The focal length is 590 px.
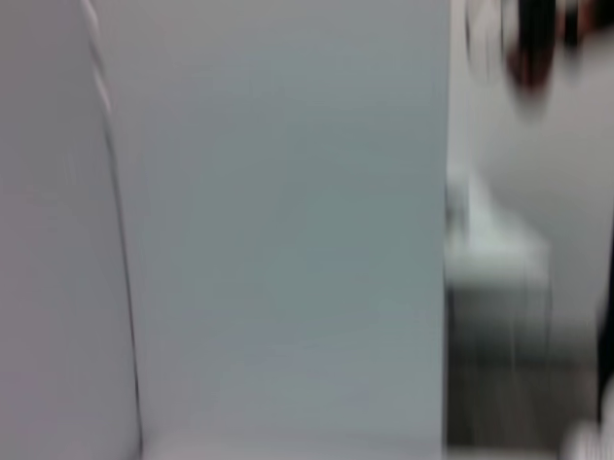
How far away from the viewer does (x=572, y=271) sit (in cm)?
210.4

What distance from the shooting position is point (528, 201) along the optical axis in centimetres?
207.3

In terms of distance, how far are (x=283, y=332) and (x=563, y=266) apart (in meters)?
1.627

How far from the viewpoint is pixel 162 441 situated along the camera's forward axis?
82.0 centimetres

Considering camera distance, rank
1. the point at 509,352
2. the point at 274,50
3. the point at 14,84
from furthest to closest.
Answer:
the point at 509,352 > the point at 274,50 > the point at 14,84

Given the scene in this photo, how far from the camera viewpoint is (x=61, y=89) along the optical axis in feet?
2.023

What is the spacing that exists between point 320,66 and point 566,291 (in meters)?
1.744

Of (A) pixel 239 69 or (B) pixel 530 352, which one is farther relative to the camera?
(B) pixel 530 352

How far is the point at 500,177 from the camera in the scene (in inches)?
81.25

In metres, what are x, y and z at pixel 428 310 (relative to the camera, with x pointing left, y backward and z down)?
(-0.151, -0.740, 0.101)

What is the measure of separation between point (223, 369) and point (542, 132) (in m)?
1.611

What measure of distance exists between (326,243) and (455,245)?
106.5 centimetres

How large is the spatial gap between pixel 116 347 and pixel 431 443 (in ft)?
1.378

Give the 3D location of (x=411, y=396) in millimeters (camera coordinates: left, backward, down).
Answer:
(-134, -765, 214)

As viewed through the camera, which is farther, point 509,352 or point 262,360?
point 509,352

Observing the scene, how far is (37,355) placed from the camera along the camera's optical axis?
1.873ft

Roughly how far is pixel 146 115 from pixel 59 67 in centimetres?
12.2

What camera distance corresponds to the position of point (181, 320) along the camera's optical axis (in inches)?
30.65

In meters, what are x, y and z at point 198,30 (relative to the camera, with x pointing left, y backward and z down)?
(0.125, -0.684, -0.229)

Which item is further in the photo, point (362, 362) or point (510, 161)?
point (510, 161)

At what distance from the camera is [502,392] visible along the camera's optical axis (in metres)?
1.910

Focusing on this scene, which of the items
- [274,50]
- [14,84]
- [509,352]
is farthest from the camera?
[509,352]

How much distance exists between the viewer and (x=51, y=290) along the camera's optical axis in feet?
1.951
